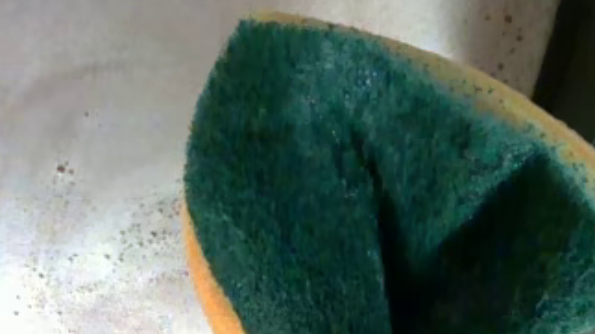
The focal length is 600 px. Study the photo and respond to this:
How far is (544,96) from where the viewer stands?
0.152 m

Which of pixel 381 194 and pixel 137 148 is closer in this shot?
pixel 381 194

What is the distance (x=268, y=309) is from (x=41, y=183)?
0.104 meters

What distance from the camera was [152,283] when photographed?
0.171m

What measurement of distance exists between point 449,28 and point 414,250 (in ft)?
0.278

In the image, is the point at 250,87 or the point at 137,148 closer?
the point at 250,87

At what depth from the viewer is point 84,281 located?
0.173 meters

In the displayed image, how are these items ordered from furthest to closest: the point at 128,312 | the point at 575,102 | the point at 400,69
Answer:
1. the point at 128,312
2. the point at 575,102
3. the point at 400,69

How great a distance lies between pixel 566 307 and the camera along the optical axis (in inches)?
2.97

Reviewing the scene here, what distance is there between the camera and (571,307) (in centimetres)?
7.5

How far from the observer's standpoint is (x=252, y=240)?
0.291 ft

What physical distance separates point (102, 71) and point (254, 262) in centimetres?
9.3

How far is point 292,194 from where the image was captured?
86 mm

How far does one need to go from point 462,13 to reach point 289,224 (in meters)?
0.090

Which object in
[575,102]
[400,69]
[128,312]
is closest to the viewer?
[400,69]

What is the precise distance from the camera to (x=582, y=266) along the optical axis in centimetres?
7.4

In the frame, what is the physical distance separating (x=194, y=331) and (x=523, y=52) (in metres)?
0.118

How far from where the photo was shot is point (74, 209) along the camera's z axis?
17.0 centimetres

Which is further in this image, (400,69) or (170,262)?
(170,262)

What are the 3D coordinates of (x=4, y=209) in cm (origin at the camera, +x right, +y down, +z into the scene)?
(-7.7, 1.1, 17.1)

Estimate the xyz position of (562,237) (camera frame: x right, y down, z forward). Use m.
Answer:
(0.035, 0.009, 0.076)

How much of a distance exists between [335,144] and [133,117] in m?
0.092

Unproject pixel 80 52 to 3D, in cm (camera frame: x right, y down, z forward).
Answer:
(-5.4, -2.9, 16.2)
